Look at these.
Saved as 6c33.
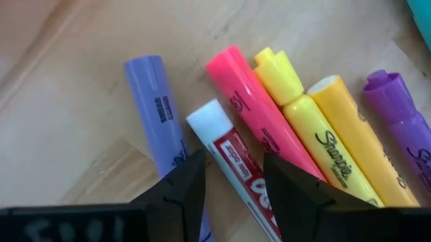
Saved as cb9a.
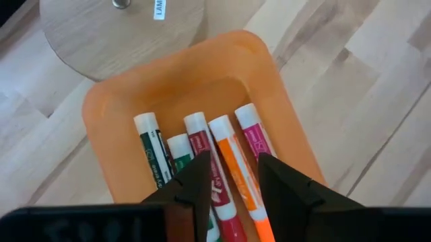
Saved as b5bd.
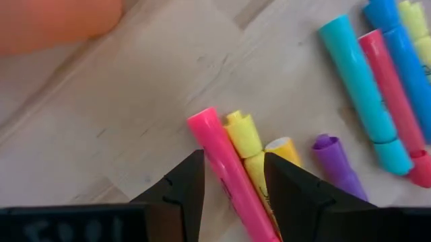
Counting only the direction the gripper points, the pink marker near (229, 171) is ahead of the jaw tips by 14 mm.
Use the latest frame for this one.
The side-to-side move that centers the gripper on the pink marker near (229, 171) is 3 mm to the left.
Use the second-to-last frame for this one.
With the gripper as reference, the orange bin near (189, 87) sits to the left.
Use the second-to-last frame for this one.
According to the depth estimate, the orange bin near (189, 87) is 205 mm from the camera.
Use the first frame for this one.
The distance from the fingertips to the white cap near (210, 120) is 25 mm.
